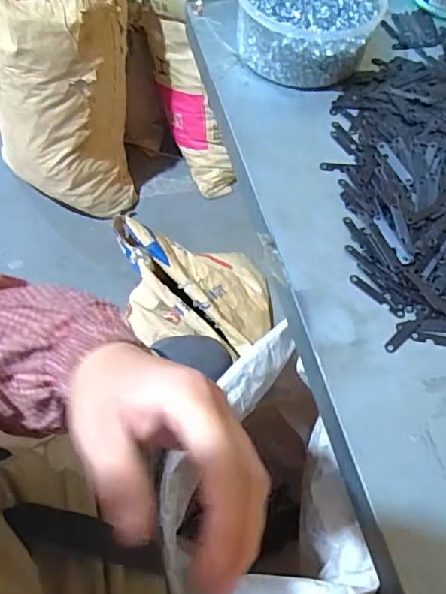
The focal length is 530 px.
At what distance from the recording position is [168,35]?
4.284 ft

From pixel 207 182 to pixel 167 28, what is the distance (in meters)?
0.41

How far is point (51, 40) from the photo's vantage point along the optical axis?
108.1cm

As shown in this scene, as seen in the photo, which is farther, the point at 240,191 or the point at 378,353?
the point at 240,191

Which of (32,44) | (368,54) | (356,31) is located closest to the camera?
(356,31)

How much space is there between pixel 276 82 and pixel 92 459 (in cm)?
45.3

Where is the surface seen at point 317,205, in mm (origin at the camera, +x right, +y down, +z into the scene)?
(85, -84, 487)

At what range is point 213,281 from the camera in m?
1.24

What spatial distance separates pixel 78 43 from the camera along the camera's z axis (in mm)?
1095

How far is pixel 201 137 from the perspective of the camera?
4.778 feet

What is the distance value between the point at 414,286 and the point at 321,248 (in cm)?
8.1

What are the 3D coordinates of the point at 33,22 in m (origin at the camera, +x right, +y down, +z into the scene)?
(-0.383, -0.556, 1.050)

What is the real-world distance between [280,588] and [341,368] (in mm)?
334

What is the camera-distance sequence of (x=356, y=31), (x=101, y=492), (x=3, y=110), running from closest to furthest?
(x=101, y=492) → (x=356, y=31) → (x=3, y=110)

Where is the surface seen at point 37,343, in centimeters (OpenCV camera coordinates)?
(-10.8, 2.7, 30.4)

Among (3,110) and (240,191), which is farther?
(240,191)

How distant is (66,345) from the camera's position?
302mm

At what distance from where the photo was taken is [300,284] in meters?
0.44

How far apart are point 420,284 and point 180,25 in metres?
1.08

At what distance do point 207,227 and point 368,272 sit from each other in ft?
3.54

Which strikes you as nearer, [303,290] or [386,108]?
[303,290]

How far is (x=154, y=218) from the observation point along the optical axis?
4.977ft

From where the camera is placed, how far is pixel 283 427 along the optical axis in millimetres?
1104
